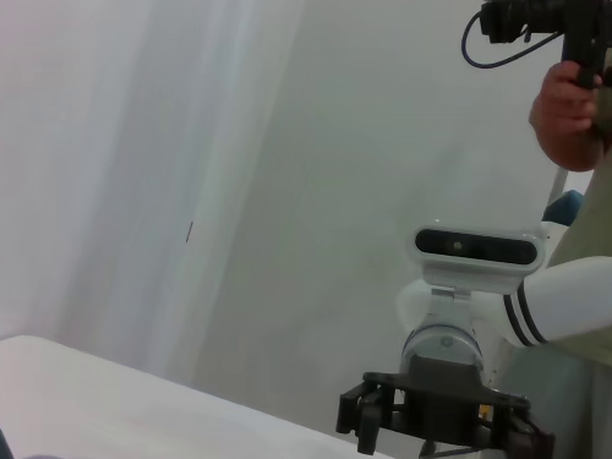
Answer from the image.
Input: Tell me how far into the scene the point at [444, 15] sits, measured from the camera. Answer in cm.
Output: 167.2
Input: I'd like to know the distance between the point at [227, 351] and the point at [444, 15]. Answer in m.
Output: 0.887
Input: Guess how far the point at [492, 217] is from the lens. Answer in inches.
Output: 67.0
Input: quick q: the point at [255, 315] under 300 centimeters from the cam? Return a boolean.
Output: true
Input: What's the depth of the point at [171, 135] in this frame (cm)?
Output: 113.8
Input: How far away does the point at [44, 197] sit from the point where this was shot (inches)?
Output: 33.1
